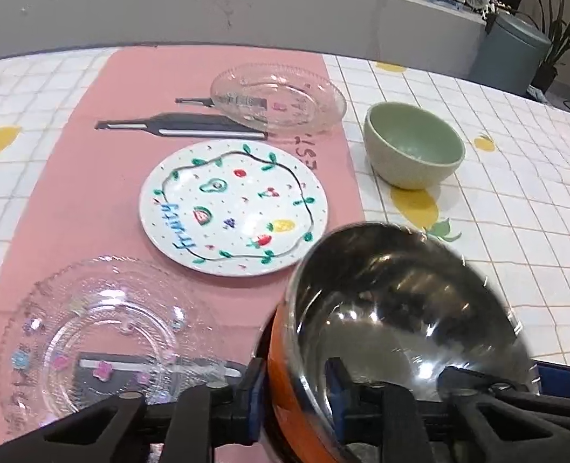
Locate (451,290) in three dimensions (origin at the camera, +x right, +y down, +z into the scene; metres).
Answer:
(0.082, 0.028, 0.185)

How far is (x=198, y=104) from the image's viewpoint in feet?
1.394

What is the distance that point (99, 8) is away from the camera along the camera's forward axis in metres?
1.250

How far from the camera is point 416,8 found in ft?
4.468

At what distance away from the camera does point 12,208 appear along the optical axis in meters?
0.297

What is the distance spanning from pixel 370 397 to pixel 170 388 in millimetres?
160

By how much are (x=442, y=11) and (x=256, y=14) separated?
2.413 ft

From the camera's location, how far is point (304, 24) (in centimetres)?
141.8

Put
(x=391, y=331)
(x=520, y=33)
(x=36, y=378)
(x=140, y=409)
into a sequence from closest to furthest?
1. (x=140, y=409)
2. (x=391, y=331)
3. (x=36, y=378)
4. (x=520, y=33)

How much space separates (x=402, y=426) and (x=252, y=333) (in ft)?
0.618

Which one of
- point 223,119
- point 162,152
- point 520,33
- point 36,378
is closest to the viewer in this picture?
point 36,378

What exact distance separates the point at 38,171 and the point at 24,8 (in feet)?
4.698

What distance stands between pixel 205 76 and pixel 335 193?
0.786 ft

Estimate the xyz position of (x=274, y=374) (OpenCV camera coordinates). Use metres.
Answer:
(-0.004, 0.046, 0.124)

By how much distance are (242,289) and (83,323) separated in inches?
4.46

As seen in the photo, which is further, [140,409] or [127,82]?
[127,82]

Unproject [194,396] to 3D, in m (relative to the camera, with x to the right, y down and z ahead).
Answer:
(-0.023, 0.041, 0.093)

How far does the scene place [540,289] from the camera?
12.89 inches

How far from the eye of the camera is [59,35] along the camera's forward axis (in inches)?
50.82

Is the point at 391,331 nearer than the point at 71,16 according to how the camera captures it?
Yes

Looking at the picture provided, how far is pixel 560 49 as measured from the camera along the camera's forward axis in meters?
1.460

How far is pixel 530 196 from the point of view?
423 millimetres

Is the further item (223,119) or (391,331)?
(223,119)
